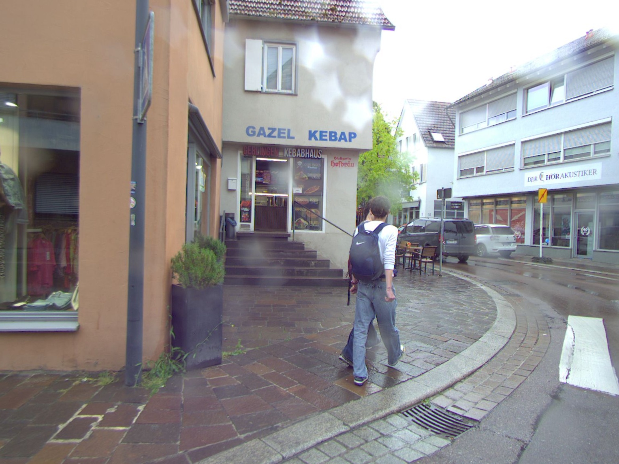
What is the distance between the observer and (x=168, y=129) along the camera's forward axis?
4054 millimetres

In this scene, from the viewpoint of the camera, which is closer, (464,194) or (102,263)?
(102,263)

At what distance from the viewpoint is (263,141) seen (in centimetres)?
1088

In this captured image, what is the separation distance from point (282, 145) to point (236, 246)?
10.6ft

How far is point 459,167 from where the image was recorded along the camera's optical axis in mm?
26574

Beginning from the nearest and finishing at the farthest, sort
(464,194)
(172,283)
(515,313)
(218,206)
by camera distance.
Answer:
(172,283) < (515,313) < (218,206) < (464,194)

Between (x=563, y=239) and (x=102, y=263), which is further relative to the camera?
(x=563, y=239)

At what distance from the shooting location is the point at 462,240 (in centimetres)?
1725

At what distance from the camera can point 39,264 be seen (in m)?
5.02

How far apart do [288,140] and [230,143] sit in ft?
5.25

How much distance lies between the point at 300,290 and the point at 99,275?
5652 mm

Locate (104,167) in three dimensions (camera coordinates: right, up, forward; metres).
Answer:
(-1.99, 0.60, 3.81)

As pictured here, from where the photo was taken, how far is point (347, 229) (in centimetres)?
402

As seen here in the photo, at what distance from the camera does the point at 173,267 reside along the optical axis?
13.1 feet

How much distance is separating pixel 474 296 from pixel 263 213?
332 inches

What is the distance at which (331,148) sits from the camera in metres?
11.4

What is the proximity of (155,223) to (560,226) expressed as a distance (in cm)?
2205

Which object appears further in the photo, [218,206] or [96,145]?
[218,206]

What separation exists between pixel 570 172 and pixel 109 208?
20646 millimetres

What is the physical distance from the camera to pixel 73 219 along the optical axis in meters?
3.69

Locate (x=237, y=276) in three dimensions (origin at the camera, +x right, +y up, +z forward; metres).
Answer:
(-1.62, -0.95, 8.85)

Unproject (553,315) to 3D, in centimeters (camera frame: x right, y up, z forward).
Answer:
(439, -145, 731)

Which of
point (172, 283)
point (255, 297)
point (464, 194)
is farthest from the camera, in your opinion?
point (464, 194)
